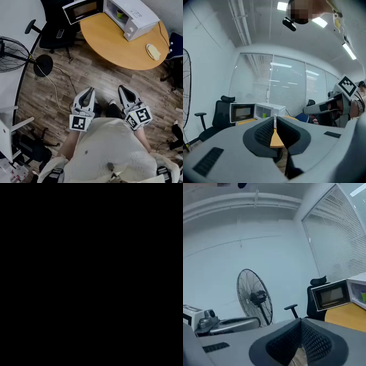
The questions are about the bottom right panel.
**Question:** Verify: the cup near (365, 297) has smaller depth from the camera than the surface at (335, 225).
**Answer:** yep

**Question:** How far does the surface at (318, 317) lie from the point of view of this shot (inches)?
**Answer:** It's roughly 49.5 in from the lens.

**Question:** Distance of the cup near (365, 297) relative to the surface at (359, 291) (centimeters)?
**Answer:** ~10.1 cm

